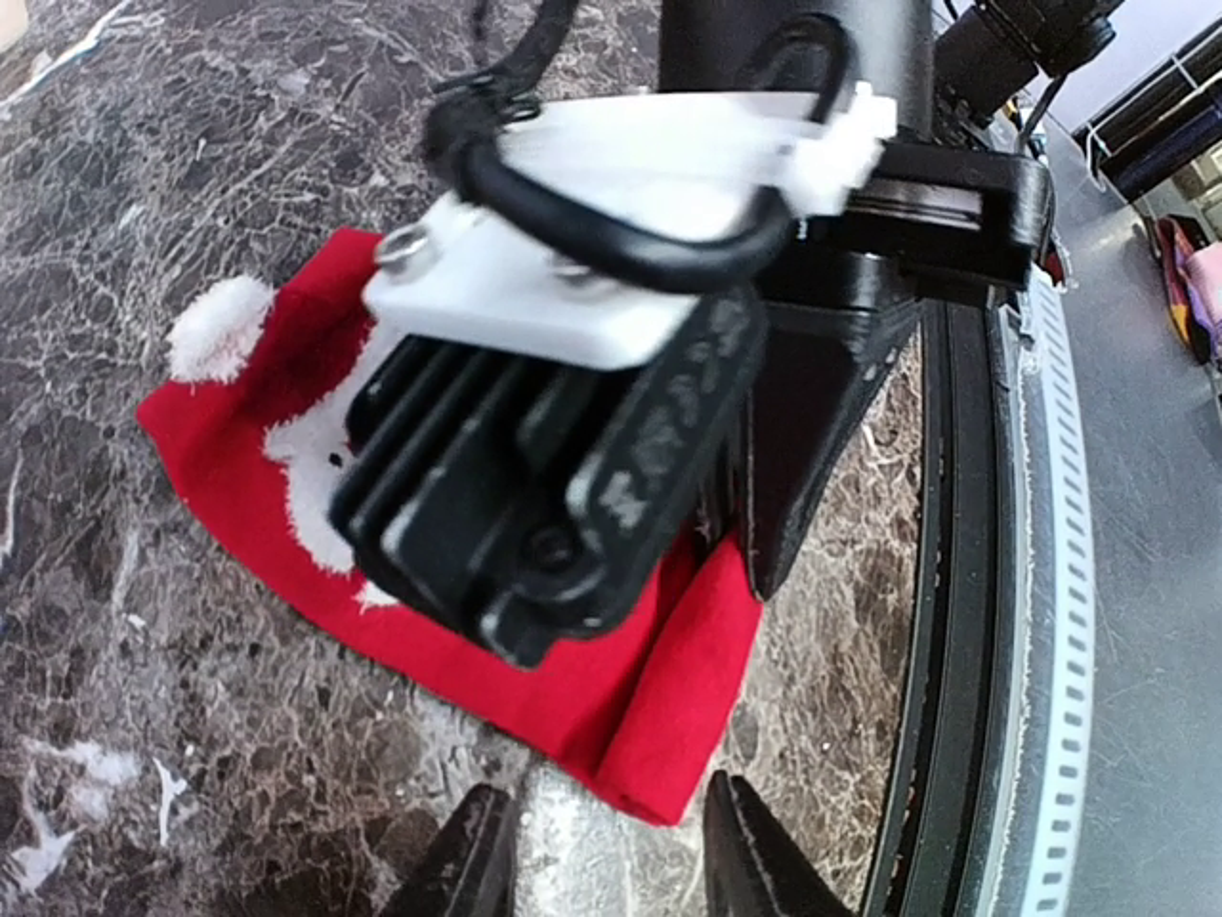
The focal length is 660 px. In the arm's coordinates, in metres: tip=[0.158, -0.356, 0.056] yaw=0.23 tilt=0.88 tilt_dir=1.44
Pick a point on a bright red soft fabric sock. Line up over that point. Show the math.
Bright red soft fabric sock: pixel (631, 707)
Where the gripper would land: (522, 778)
Error right in the image ≈ 0.020 m
Error up in the image ≈ 0.015 m
Image right, in the arm's axes = (cos(yaw), sin(yaw)) = (cos(0.23), sin(0.23)) = (0.974, 0.228)
Image up, in the arm's axes = (-sin(yaw), cos(yaw)) = (-0.228, 0.974)
Move = error right × image right + error up × image up = 0.020 × (0.974, 0.228) + 0.015 × (-0.228, 0.974) = (0.016, 0.019) m
New position = tip + move = (0.158, -0.356) + (0.016, 0.019) = (0.174, -0.337) m
Length of the move = √(0.016² + 0.019²) = 0.025 m
Lined up before moving (within 0.02 m)? 0.025 ≥ 0.02, so no
